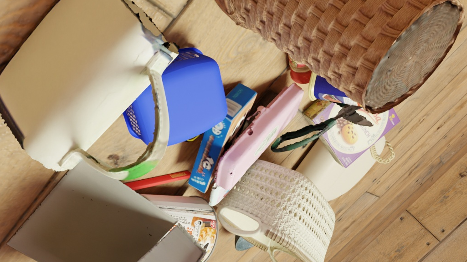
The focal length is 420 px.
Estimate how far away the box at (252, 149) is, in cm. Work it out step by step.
Endpoints: (303, 90), (208, 201)
Real span ~ 23.0 cm
Span in pixels = sqrt((303 - 208)**2 + (201 - 90)**2) = 146 px
Distance from the camera = focal length * real span / span in pixels = 420 * 23.0 / 146 = 66.2 cm
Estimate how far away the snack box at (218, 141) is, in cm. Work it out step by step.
Endpoints: (245, 86), (192, 186)
Real span ~ 16.8 cm
Span in pixels = sqrt((245 - 192)**2 + (186 - 86)**2) = 113 px
Distance from the camera = focal length * real span / span in pixels = 420 * 16.8 / 113 = 62.4 cm
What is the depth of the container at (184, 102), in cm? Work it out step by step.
Endpoints: (217, 62), (145, 143)
Real span ~ 12.2 cm
Span in pixels = sqrt((217 - 145)**2 + (143 - 62)**2) = 108 px
Distance from the camera = focal length * real span / span in pixels = 420 * 12.2 / 108 = 47.4 cm
